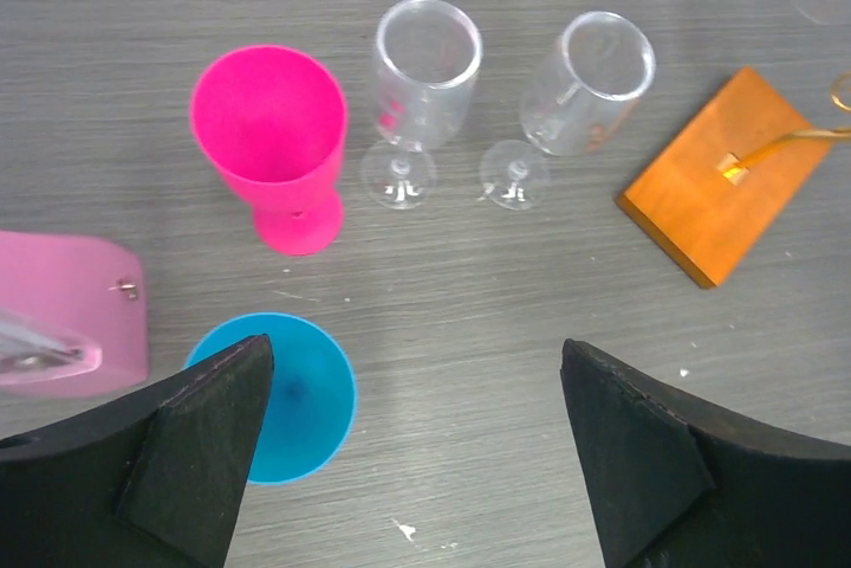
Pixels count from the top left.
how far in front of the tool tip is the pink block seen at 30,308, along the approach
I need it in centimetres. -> 8.5 centimetres
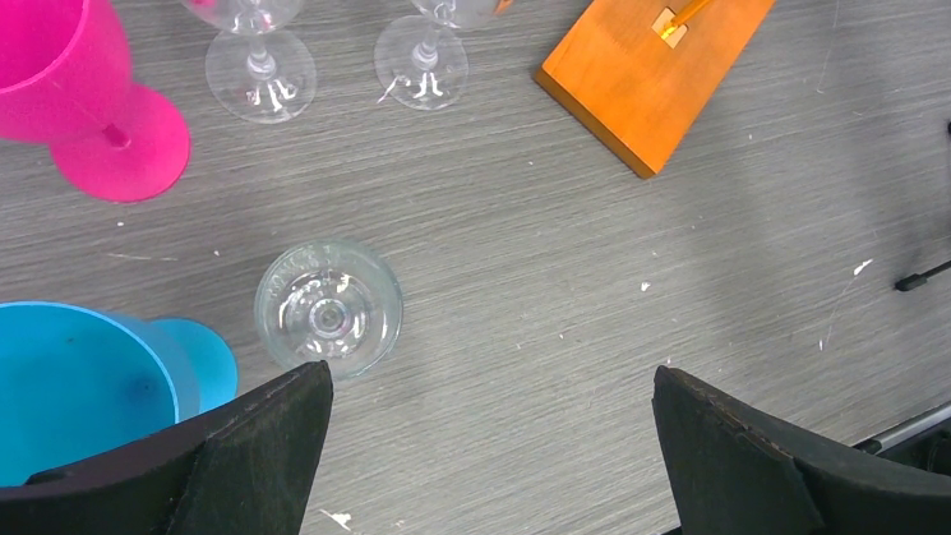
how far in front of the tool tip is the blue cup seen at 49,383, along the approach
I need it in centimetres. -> 4.5 centimetres
